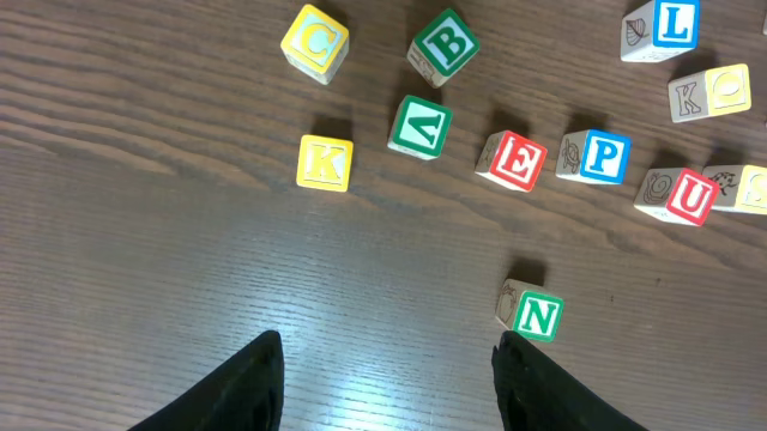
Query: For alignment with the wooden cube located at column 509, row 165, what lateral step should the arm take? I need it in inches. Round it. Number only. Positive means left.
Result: -3
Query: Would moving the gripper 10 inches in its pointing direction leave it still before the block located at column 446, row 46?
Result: nope
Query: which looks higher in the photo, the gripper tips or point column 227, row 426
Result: the gripper tips
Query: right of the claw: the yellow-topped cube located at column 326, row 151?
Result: nope
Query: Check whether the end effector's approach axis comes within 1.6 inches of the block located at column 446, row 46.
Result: nope
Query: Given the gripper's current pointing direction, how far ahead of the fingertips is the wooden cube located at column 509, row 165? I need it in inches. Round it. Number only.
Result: 6
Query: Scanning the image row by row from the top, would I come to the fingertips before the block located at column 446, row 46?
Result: nope
